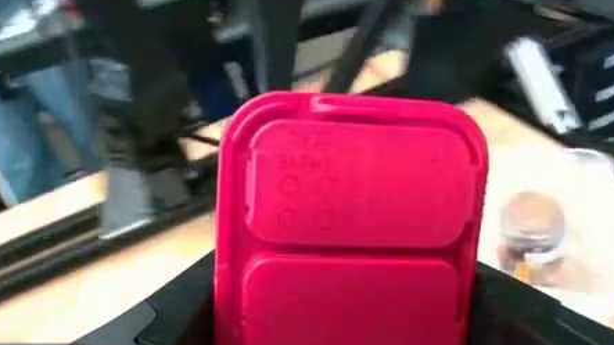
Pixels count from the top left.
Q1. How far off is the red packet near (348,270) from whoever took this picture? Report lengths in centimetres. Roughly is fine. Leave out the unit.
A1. 8

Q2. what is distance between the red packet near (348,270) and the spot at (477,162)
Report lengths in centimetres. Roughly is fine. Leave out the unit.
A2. 3

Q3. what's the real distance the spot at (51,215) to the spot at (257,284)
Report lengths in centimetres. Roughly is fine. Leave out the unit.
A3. 54

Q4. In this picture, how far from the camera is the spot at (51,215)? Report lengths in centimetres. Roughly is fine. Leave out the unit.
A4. 52

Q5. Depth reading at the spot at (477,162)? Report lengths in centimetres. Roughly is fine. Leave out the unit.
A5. 8

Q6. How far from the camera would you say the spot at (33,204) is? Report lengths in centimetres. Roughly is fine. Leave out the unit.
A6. 55

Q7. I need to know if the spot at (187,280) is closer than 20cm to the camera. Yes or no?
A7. yes

